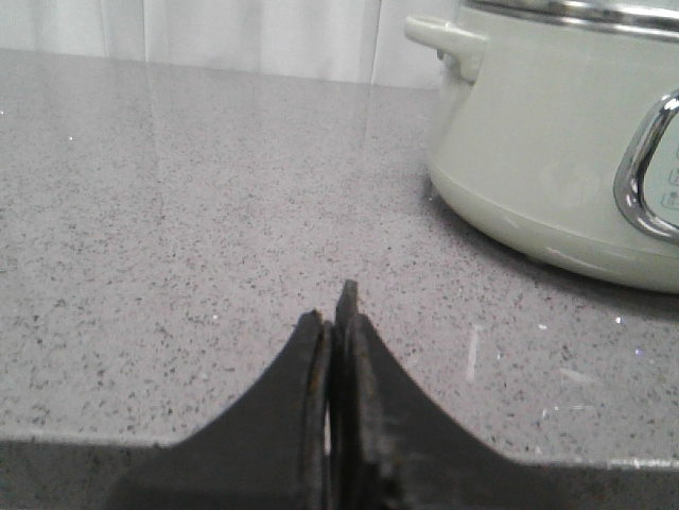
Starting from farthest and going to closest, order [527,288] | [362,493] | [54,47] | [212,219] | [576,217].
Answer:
[54,47], [212,219], [527,288], [576,217], [362,493]

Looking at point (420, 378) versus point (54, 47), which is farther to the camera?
point (54, 47)

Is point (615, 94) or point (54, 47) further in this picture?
point (54, 47)

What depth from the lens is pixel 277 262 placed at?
0.955 feet

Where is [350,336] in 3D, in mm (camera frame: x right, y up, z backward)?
(2, -21, -104)

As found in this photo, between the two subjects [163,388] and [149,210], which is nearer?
[163,388]

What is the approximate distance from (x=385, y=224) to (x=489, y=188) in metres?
0.078

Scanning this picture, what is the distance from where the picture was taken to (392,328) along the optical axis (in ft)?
0.810

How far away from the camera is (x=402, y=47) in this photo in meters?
0.741

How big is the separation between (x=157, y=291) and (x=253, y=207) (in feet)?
0.362

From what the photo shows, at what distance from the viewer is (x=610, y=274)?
0.275 m

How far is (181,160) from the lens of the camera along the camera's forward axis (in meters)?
0.421

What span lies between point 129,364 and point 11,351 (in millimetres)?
49

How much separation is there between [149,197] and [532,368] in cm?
26.1

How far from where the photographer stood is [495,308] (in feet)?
0.886

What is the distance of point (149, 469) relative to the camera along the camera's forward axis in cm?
5.7

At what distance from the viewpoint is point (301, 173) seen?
0.420m

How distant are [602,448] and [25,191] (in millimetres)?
355

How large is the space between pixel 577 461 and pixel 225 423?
0.166m

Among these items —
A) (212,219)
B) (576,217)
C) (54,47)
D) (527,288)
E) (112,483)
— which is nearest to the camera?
(112,483)

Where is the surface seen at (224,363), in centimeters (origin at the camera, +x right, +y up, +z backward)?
(-4.8, -5.5, -21.6)

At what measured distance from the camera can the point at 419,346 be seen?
0.237 meters

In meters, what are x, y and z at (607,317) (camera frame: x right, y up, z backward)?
(0.138, -0.044, -0.272)
